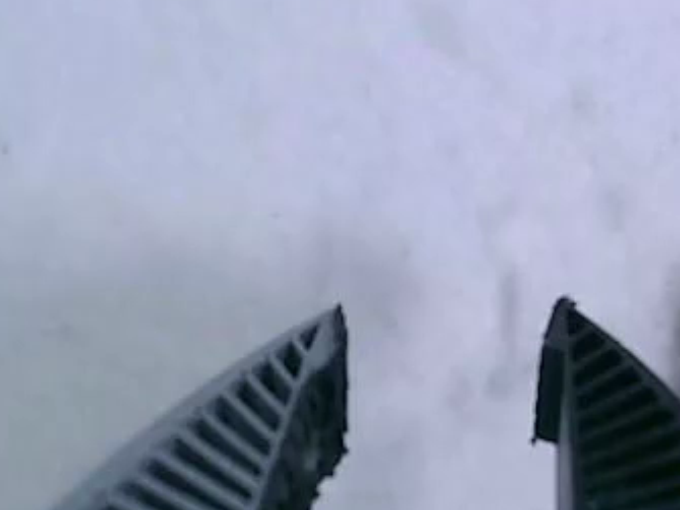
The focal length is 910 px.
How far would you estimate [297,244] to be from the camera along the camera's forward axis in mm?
152

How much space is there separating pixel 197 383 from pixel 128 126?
0.142ft

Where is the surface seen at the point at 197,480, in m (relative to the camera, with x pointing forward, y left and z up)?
(0.094, 0.014, -0.022)

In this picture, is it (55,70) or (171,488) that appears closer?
(171,488)

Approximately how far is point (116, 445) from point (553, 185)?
82 mm

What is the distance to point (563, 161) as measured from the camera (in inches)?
6.08

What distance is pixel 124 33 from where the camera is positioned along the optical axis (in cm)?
15.5

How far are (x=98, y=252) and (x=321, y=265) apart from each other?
1.42 inches

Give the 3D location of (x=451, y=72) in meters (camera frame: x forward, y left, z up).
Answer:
(0.155, -0.019, 0.031)

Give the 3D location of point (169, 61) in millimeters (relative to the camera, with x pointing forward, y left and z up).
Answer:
(155, 29, 32)

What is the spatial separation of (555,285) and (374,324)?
0.031 meters

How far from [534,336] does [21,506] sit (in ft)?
0.278

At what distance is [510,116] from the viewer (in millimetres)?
155

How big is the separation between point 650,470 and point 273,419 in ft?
0.136

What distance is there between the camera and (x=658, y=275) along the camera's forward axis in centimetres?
15.3

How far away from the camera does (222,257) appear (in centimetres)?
15.2

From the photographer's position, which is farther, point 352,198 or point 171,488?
point 352,198

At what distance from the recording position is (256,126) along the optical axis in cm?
15.4

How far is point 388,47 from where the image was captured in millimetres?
156

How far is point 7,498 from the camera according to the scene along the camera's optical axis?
0.487ft
